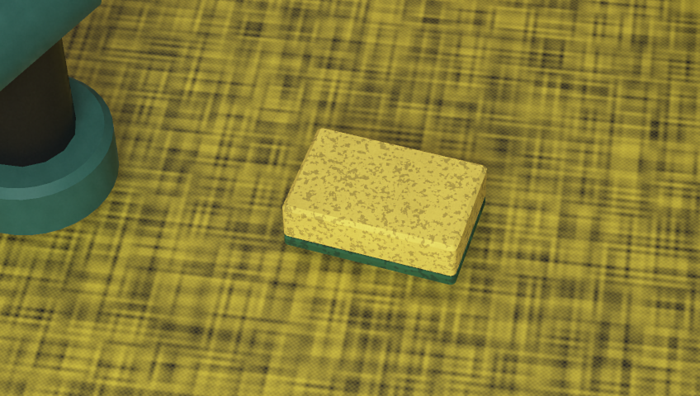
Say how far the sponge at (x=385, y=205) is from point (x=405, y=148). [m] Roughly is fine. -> 0.04
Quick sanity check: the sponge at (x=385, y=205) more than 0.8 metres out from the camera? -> Yes.
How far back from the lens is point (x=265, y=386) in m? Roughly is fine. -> 0.94
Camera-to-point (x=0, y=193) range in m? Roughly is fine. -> 0.98
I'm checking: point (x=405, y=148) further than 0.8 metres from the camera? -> Yes.
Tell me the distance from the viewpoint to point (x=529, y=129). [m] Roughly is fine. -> 1.04
